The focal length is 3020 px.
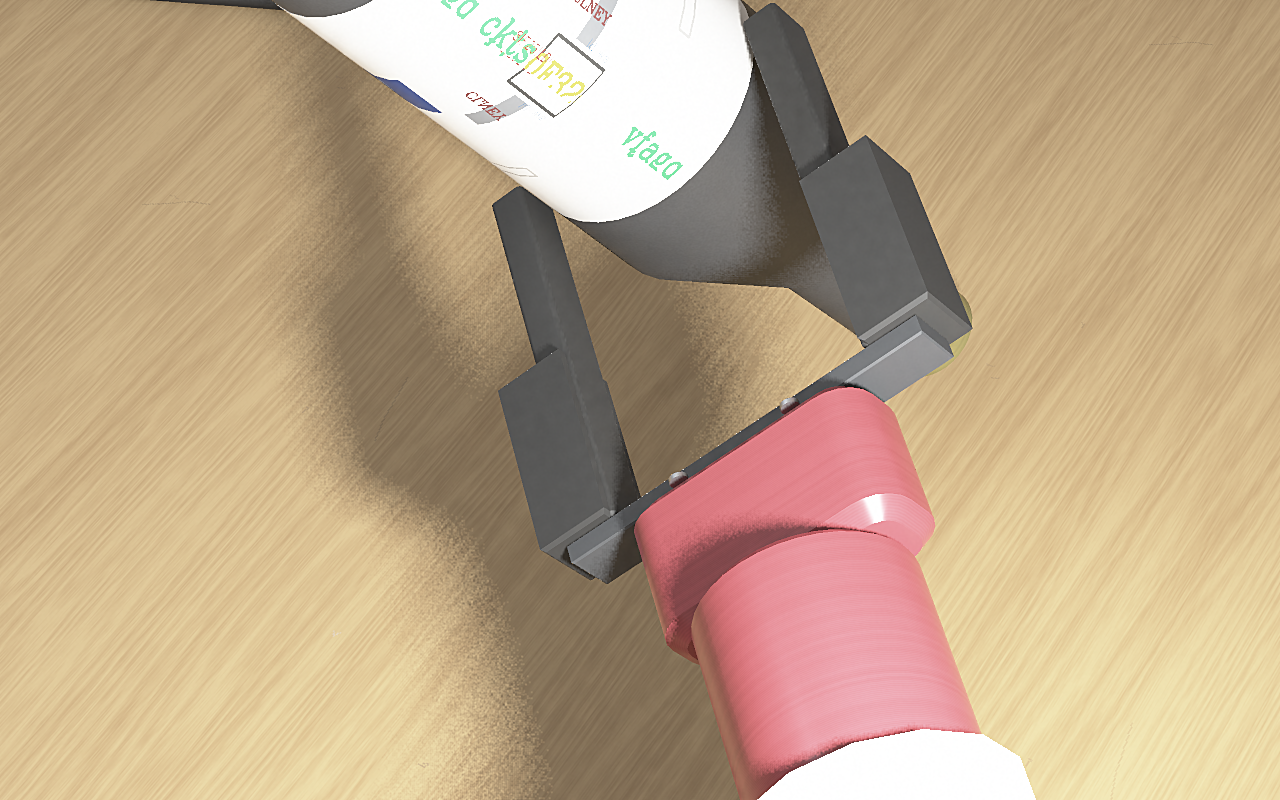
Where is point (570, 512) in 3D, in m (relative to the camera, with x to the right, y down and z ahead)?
(-0.017, 0.028, 0.751)

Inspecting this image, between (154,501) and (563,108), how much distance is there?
0.210m

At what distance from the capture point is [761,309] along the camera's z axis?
3.112ft

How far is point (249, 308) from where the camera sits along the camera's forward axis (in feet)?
3.096

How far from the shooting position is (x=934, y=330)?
2.360 ft

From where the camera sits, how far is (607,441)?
0.767m

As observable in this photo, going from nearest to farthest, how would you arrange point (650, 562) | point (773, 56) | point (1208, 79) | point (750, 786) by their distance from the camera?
point (750, 786)
point (650, 562)
point (773, 56)
point (1208, 79)

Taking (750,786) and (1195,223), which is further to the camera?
(1195,223)

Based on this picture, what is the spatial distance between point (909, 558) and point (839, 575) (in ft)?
0.080

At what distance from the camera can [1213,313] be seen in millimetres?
952

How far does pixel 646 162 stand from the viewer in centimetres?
78.0

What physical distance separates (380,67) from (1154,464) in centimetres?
29.2

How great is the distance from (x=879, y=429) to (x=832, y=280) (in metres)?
0.165

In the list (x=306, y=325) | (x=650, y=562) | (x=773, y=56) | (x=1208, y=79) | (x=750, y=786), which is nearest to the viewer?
(x=750, y=786)

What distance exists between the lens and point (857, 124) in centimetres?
100.4

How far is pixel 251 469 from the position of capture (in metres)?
0.901

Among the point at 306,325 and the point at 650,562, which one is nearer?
the point at 650,562

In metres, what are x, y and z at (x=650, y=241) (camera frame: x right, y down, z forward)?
(0.003, -0.042, 0.808)

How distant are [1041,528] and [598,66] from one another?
22.5 cm

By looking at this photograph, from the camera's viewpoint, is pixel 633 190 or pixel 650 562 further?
pixel 633 190

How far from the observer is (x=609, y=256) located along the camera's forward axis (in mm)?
962

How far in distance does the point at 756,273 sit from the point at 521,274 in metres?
0.072

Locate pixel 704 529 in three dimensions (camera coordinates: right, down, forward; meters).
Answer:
(0.015, 0.031, 0.716)
